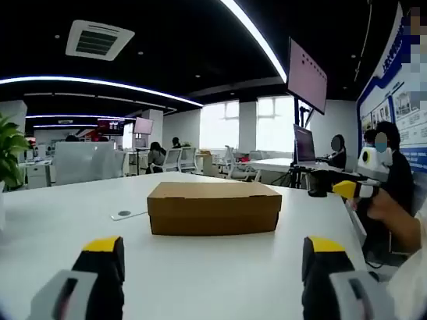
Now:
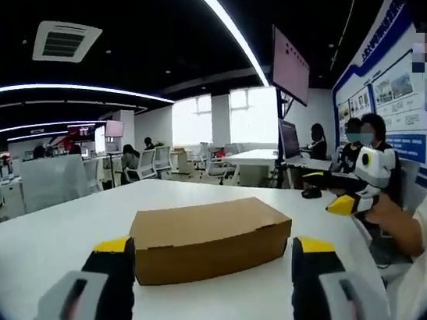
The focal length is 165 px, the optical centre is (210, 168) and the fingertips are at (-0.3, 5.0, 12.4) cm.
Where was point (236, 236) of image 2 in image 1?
[233, 199]
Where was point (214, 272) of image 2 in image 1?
[217, 231]
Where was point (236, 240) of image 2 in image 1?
[234, 203]
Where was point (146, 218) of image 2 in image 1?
[166, 186]
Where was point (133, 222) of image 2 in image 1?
[156, 186]
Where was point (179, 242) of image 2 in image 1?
[189, 196]
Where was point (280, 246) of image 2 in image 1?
[273, 217]
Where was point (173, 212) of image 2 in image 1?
[187, 184]
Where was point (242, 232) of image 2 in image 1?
[238, 196]
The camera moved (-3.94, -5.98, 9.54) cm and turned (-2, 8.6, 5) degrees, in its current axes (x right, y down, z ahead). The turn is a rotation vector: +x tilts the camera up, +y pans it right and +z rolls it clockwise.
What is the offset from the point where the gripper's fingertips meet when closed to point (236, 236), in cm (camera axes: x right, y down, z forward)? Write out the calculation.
Same point in image 1: (233, 199)
Lens distortion: too large to triangulate
Depth ≈ 24.5 cm
Right of the camera ≈ 4.2 cm
Down from the camera ≈ 11.0 cm
From the fingertips = (right, down, depth) - fingertips = (4.2, 11.0, 24.5) - (-0.3, 5.0, 12.4) = (4.5, 6.0, 12.1) cm
If I closed now, would that point be between the fingertips? no
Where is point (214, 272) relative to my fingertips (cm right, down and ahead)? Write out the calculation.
Same point in image 1: (217, 231)
Lens distortion: too large to triangulate
Depth ≈ 25.1 cm
Right of the camera ≈ 0.7 cm
Down from the camera ≈ 18.5 cm
From the fingertips = (right, down, depth) - fingertips = (0.7, 18.5, 25.1) - (-0.3, 5.0, 12.4) = (1.0, 13.5, 12.7) cm
If I closed now, would that point be between the fingertips? no
